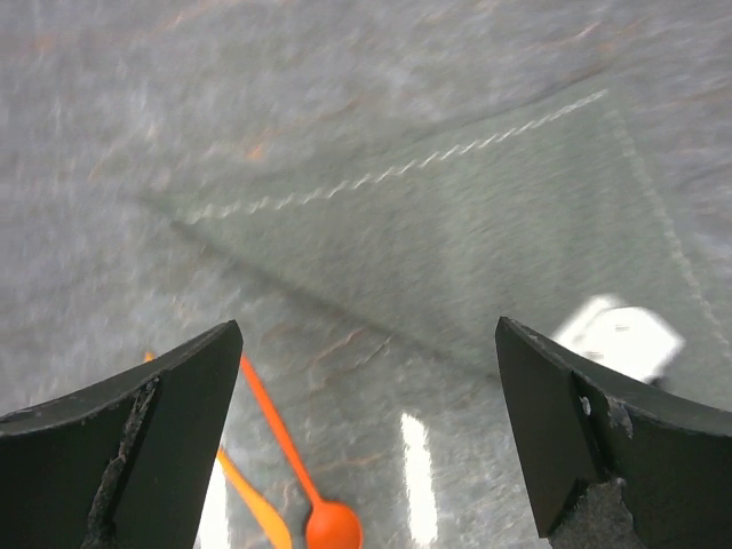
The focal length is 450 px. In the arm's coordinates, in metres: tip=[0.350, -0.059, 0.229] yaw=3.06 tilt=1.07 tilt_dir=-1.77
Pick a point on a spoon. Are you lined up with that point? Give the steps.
Spoon: pixel (334, 526)
Where the gripper would land if lowered vertically: (314, 348)
Offset right in the picture ≈ 0.018 m
Offset up in the picture ≈ -0.135 m
Picture right, in the arm's axes = (cos(yaw), sin(yaw)) = (cos(3.06), sin(3.06)) = (-0.997, 0.082)
Picture up, in the arm's axes = (-sin(yaw), cos(yaw)) = (-0.082, -0.997)
Move = offset right × picture right + offset up × picture up = 0.018 × (-0.997, 0.082) + (-0.135) × (-0.082, -0.997) = (-0.007, 0.136) m
Target = tip + move = (0.350, -0.059) + (-0.007, 0.136) = (0.343, 0.077) m
Length of the move = √((-0.007)² + 0.136²) = 0.136 m
Lined up (within 0.02 m)? 0.136 ≥ 0.02, so no
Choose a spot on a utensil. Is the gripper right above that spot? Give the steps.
Utensil: pixel (265, 514)
Where the gripper would land if lowered vertically: (314, 348)
Offset right in the picture ≈ -0.034 m
Offset up in the picture ≈ -0.124 m
Picture right, in the arm's axes = (cos(yaw), sin(yaw)) = (cos(3.06), sin(3.06)) = (-0.997, 0.082)
Picture up, in the arm's axes = (-sin(yaw), cos(yaw)) = (-0.082, -0.997)
Move = offset right × picture right + offset up × picture up = -0.034 × (-0.997, 0.082) + (-0.124) × (-0.082, -0.997) = (0.044, 0.121) m
Target = tip + move = (0.350, -0.059) + (0.044, 0.121) = (0.394, 0.062) m
Length of the move = √(0.044² + 0.121²) = 0.129 m
Lined up (within 0.02 m)? 0.129 ≥ 0.02, so no
